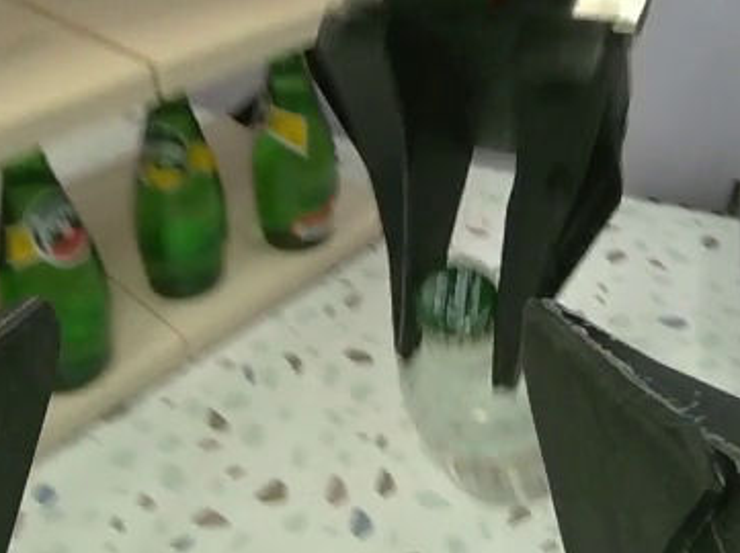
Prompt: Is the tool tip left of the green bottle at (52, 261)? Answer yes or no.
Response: No.

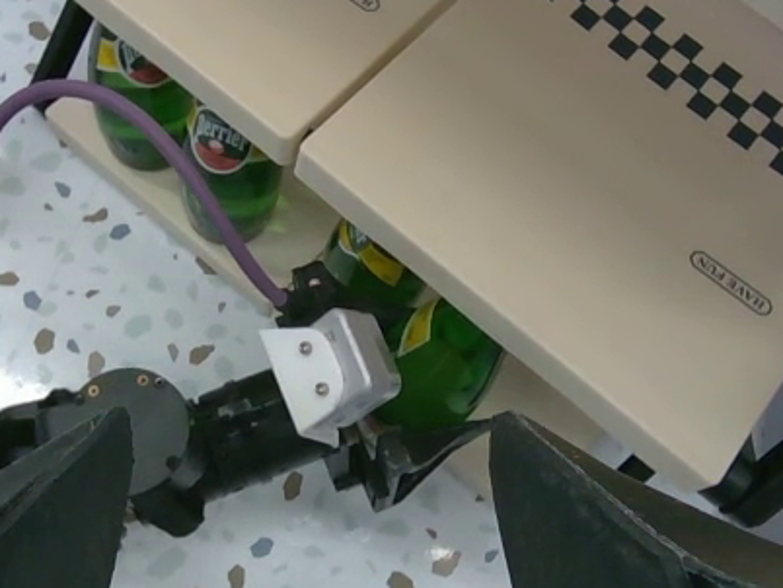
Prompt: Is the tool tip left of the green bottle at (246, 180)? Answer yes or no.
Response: No.

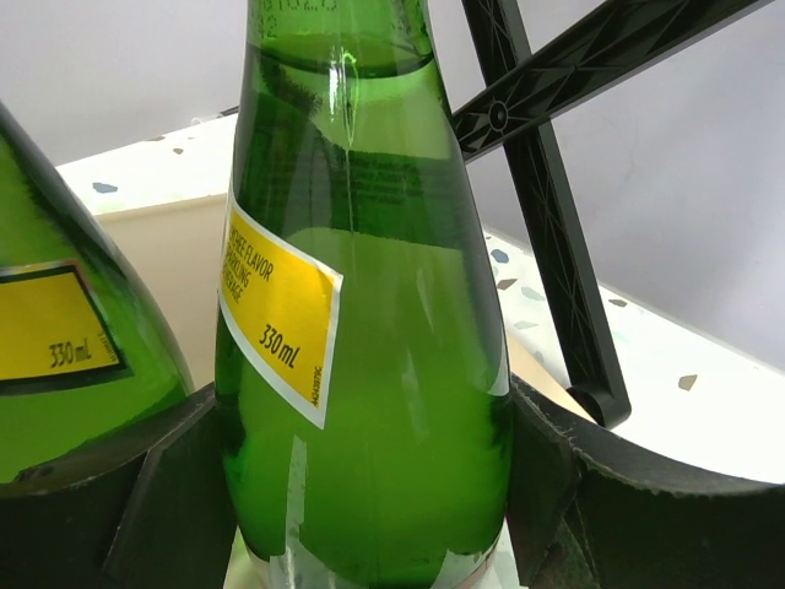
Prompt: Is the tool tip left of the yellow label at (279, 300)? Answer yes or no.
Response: No.

